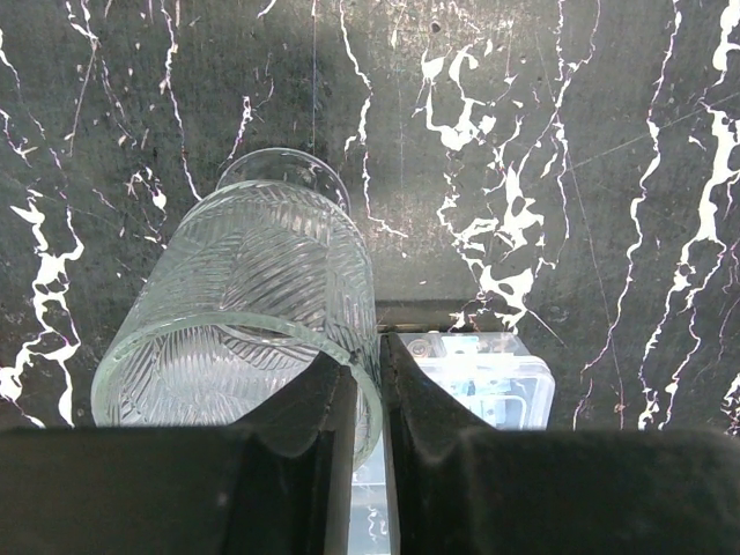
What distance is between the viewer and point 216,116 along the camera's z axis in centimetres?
21.0

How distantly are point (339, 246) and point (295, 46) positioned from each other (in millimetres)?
95

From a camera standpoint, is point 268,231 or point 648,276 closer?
point 268,231

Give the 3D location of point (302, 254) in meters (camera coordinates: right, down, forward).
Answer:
(-0.019, -0.006, 0.142)

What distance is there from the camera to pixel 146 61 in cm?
20.0

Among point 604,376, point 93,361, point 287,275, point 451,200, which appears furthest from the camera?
point 604,376

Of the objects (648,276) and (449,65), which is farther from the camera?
(648,276)

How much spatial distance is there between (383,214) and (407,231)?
0.048 ft

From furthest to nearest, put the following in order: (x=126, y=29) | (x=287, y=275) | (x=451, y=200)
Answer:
1. (x=451, y=200)
2. (x=126, y=29)
3. (x=287, y=275)

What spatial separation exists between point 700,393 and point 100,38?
35.5 centimetres

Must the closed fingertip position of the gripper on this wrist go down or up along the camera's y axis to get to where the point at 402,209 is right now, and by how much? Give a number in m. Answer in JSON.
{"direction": "up", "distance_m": 0.050}

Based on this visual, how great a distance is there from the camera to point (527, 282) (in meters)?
0.25

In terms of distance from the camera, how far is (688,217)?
24.4 cm

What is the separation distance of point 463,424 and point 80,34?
0.21 metres

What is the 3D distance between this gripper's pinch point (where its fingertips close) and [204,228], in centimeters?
6.1

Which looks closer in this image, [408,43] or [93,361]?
[408,43]

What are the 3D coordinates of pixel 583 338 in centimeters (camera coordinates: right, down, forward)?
(11.6, 3.3, 26.8)

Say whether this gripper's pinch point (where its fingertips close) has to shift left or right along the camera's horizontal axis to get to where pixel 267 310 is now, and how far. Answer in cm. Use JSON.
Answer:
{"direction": "left", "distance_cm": 2.3}

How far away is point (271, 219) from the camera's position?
0.16 m

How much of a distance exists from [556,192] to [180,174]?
0.561ft

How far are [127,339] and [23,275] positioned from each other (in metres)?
0.15

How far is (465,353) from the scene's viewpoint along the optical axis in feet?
0.75

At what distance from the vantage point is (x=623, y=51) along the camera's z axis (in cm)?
21.1

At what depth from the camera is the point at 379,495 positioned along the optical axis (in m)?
0.26

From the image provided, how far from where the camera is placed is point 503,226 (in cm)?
23.9

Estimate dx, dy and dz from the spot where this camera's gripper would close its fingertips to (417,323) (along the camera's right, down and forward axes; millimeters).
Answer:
(26, 4, 108)

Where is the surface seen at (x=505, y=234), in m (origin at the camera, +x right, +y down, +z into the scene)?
(0.066, -0.021, 0.241)
